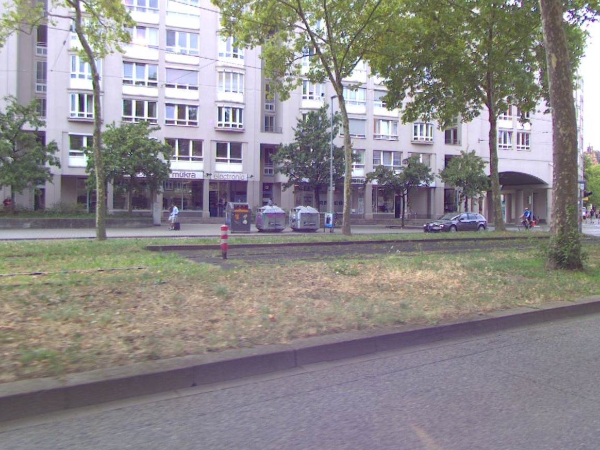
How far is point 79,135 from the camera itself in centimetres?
3763

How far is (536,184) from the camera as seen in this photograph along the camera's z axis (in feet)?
215

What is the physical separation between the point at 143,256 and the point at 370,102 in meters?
37.1

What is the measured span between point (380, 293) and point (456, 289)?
131 cm

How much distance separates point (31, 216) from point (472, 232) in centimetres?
2474

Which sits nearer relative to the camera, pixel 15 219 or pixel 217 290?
pixel 217 290

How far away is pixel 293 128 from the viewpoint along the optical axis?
37.7 metres

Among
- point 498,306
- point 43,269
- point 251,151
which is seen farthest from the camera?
point 251,151

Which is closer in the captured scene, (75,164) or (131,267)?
(131,267)

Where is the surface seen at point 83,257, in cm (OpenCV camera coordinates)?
(-480, 71, 1100)

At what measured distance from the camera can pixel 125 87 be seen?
37.1m

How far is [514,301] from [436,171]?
4279 centimetres

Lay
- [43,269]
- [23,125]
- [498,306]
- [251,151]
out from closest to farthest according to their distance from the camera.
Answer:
1. [498,306]
2. [43,269]
3. [23,125]
4. [251,151]

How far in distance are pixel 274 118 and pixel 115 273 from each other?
36587mm

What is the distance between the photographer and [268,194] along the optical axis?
44888 mm

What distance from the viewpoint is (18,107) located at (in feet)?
96.3

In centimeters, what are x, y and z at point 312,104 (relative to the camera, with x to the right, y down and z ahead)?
(102, -976, 4264)

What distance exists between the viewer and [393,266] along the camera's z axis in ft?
32.2

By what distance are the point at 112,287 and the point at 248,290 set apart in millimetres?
1941

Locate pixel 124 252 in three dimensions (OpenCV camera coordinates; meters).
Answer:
(-4.48, 0.67, 12.72)

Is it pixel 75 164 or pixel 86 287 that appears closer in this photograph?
pixel 86 287

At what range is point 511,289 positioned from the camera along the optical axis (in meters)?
8.02

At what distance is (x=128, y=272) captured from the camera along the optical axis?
8.91 meters
